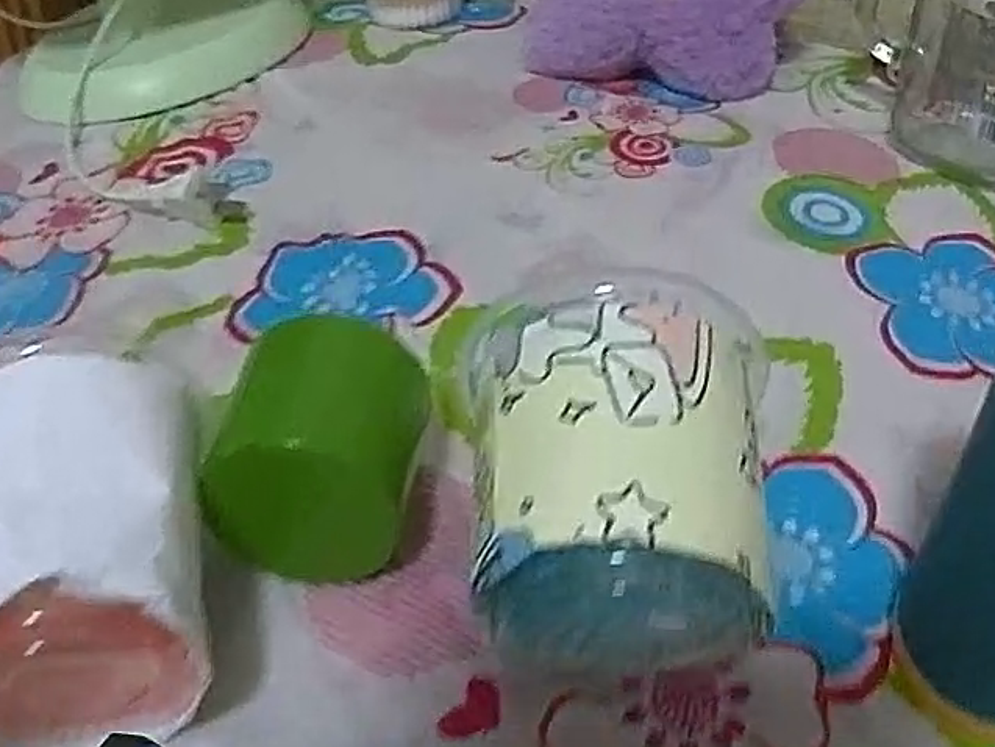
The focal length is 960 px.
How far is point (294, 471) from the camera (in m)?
0.207
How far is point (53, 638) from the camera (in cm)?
17.0
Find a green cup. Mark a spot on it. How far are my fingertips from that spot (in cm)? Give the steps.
Where the fingertips would meet: at (586, 738), depth ≈ 12.9 cm
Green cup: at (311, 460), depth ≈ 20.5 cm
Forward = object depth - fingertip depth = 20.5 - 12.9 = 7.6 cm
Right of the fingertips ≈ -5.9 cm
Down from the fingertips ≈ -3.9 cm
Total distance = √(forward² + right² + down²) = √(7.6² + (-5.9)² + (-3.9)²) = 10.4 cm
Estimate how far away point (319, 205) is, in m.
0.359
